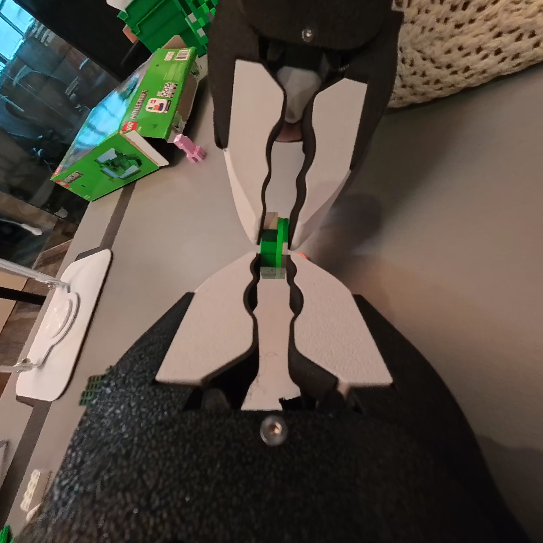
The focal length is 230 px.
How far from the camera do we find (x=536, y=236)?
12.6cm

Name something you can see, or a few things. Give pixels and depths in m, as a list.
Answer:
- green brick assembly (273, 247): 0.137 m

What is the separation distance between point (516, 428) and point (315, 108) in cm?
18.1

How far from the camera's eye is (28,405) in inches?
12.94

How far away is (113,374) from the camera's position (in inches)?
2.52

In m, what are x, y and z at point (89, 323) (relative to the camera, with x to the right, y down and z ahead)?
(-0.266, 0.075, 0.332)

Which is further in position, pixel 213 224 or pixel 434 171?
pixel 213 224

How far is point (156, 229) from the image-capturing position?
337mm

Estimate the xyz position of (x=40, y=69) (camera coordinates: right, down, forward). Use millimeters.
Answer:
(-2642, -2310, 2604)

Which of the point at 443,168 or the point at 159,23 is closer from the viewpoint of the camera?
the point at 443,168

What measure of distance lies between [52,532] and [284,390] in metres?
0.14

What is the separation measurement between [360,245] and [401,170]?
0.230 feet

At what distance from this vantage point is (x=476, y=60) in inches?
6.15

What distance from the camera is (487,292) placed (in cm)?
12.7

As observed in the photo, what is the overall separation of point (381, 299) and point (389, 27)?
145mm

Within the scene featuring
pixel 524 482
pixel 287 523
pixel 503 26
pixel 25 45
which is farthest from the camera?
pixel 25 45

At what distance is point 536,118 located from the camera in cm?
14.7

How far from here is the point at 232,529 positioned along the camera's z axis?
37 millimetres
